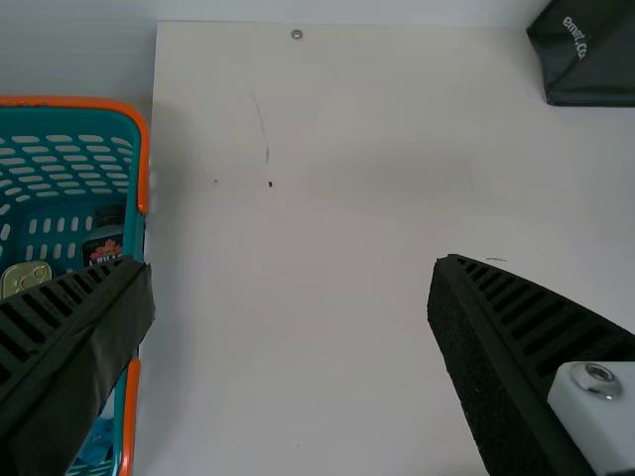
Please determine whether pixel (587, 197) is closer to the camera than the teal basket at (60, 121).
No
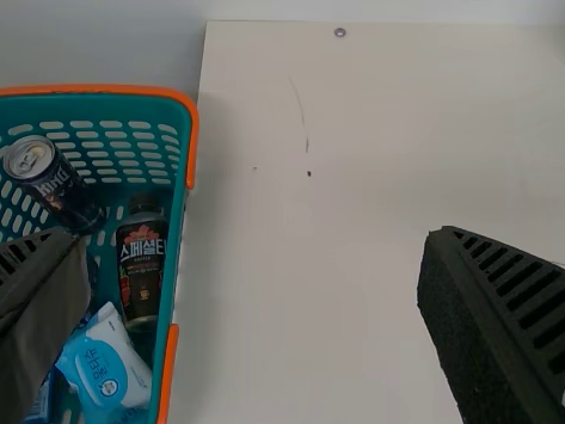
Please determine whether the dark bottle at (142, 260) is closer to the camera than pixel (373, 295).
No
